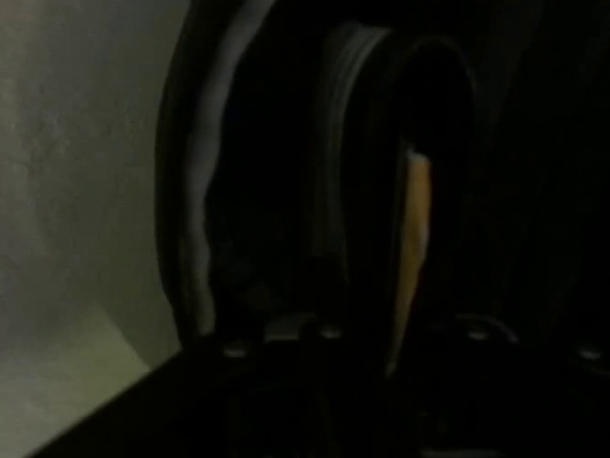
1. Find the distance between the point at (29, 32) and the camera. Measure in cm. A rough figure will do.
22 cm.
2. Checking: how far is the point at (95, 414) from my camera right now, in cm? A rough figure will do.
It's roughly 10 cm from the lens.
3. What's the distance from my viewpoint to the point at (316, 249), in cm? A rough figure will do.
Approximately 17 cm.
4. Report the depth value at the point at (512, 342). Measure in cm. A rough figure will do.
I'd estimate 13 cm.
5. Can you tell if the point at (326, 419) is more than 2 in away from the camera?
yes
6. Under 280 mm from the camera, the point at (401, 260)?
yes
